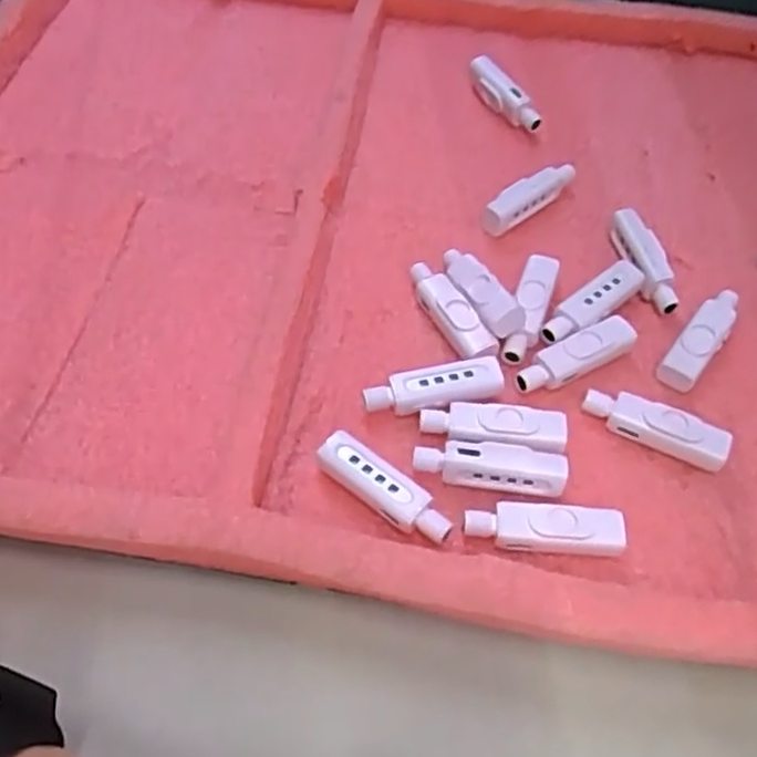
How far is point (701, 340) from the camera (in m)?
0.313
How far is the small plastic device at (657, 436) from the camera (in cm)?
29.3
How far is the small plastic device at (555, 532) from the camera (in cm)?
26.5
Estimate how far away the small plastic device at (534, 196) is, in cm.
36.7
